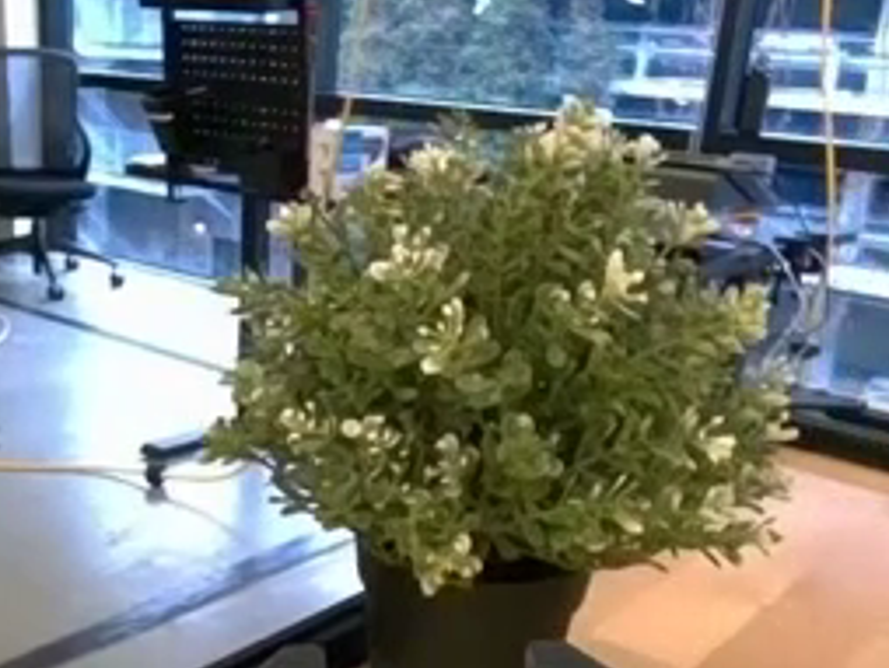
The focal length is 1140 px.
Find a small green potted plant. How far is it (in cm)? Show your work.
Pixel: (512, 410)
Edge pixels: (325, 522), (704, 285)
Apparent size = √((704 − 325)² + (522 − 285)²) = 447 px
True size ≈ 13.6 cm
Depth = focal length × true size ÷ apparent size = 1140 × 13.6 ÷ 447 = 34.7 cm
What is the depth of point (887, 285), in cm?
281.7
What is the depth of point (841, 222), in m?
2.838
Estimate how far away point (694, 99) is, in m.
3.034
